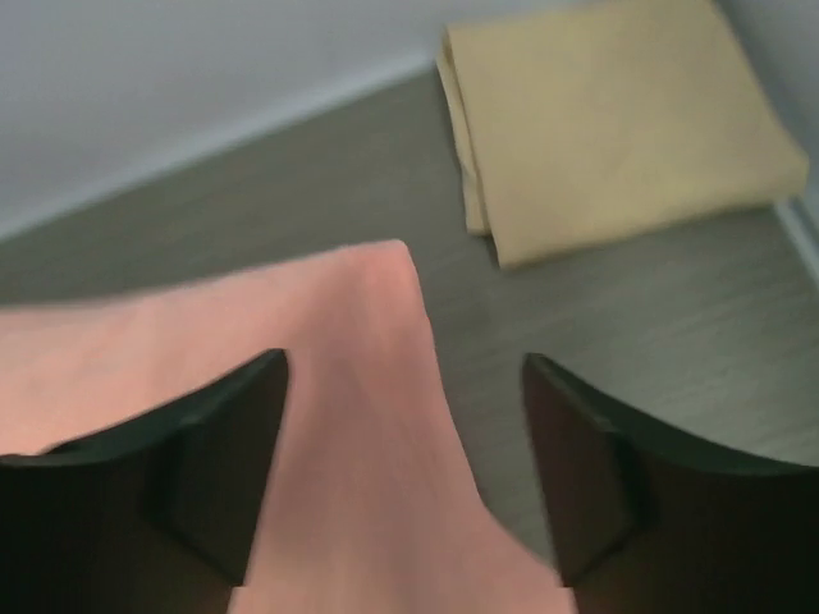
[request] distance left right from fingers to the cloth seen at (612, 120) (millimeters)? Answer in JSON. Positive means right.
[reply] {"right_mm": 168}
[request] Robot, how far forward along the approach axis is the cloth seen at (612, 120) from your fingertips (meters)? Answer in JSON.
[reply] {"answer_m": 0.301}
